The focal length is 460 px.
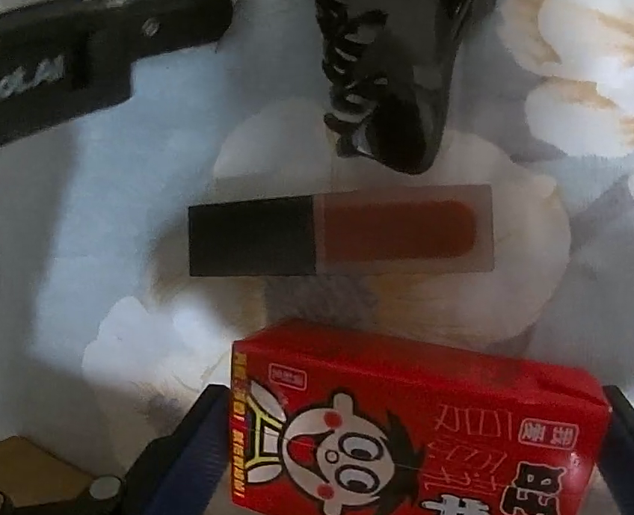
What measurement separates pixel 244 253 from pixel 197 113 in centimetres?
5.0

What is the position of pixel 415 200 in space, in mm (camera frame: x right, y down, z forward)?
(25, -14, 115)

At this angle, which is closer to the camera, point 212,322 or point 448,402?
point 448,402

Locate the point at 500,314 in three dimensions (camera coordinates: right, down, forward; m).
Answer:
(0.049, 0.016, 0.117)

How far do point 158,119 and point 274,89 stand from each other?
4.2 cm

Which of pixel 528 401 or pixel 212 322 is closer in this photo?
pixel 528 401

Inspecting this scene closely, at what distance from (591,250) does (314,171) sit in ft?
0.26

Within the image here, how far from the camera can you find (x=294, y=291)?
134mm

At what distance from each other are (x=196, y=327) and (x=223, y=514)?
7.3 cm

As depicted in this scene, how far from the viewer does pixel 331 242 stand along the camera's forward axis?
11.9 centimetres

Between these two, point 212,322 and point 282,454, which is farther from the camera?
point 212,322

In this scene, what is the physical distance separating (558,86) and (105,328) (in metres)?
0.17

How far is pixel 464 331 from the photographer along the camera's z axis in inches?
4.73

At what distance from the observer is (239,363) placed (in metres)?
0.10

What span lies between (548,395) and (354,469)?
0.05 metres

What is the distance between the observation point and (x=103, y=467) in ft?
0.56

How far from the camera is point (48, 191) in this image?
16.4cm

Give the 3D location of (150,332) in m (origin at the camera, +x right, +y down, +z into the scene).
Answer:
(-0.058, 0.025, 0.152)

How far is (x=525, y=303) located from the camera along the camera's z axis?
11.4cm

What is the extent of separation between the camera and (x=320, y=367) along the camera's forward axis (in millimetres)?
98

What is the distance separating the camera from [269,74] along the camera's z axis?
0.13m
